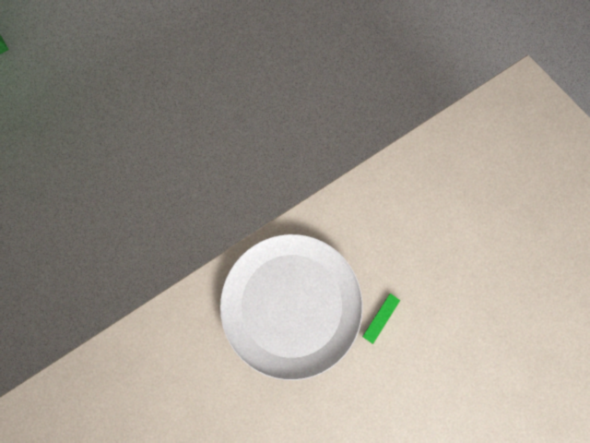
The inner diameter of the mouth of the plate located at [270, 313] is 173 millimeters.
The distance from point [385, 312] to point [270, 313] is 145 millimeters.
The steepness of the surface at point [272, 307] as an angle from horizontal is 0°.
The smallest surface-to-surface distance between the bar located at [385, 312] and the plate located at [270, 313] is 14 millimeters.
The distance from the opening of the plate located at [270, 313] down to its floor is 13 millimeters.
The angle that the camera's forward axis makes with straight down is 15°.
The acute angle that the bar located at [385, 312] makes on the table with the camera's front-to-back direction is 38°.
